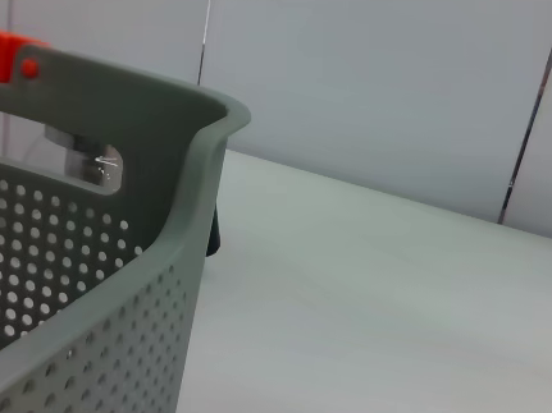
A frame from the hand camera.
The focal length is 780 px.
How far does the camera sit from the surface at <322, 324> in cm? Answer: around 55.8 cm
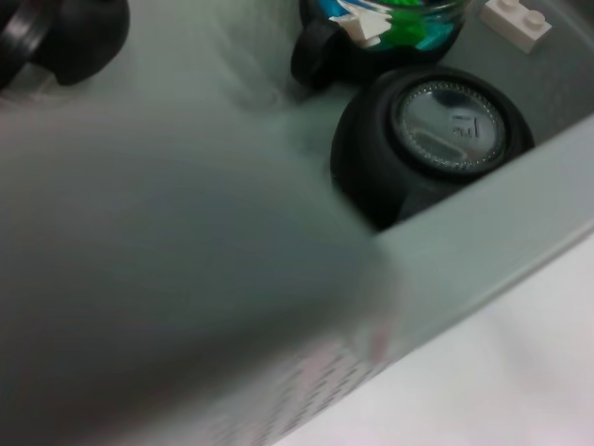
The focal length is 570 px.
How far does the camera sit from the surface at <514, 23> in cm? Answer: around 28.0 cm
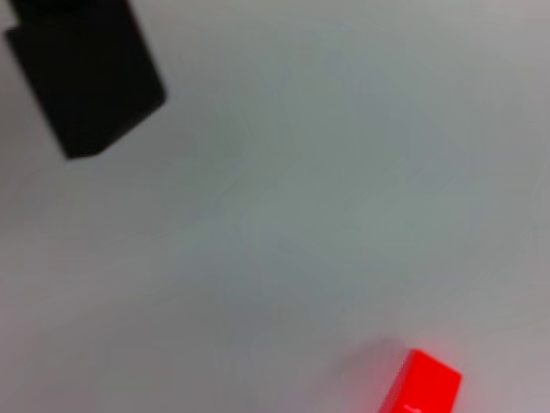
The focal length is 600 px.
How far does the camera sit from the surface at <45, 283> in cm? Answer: around 20.0 cm
